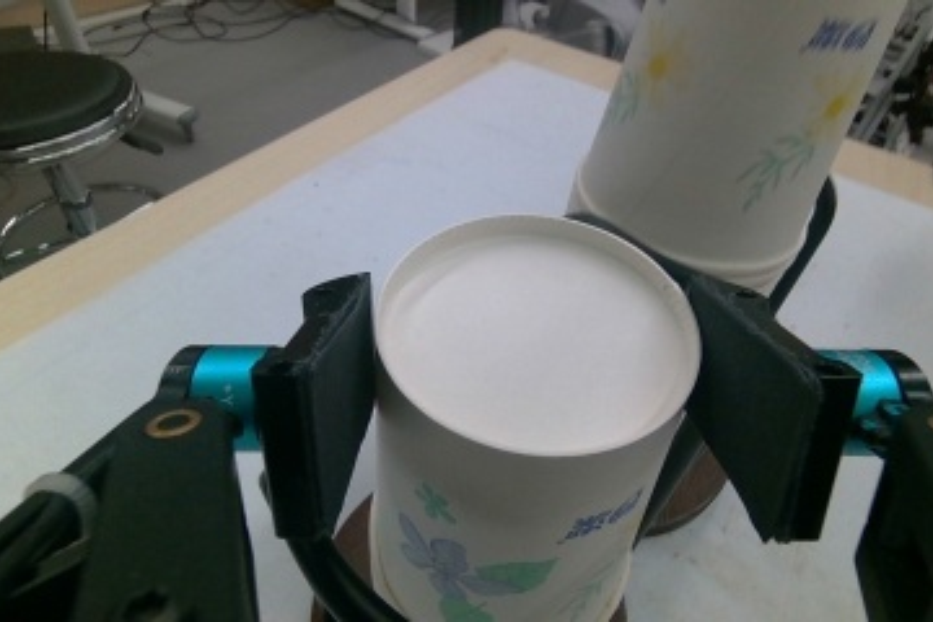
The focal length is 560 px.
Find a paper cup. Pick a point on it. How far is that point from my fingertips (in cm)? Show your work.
Where the fingertips would meet: at (525, 348), depth: about 11.4 cm
Paper cup: at (737, 94), depth: about 12.9 cm
Ahead = object depth - fingertip depth = 12.9 - 11.4 = 1.5 cm
Right of the fingertips: about 5.0 cm
Down from the fingertips: about -5.7 cm
Distance = sqrt(ahead^2 + right^2 + down^2) = sqrt(1.5^2 + 5.0^2 + (-5.7)^2) = 7.7 cm
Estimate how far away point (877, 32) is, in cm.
12.2
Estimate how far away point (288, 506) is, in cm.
7.9
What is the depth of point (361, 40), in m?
2.067
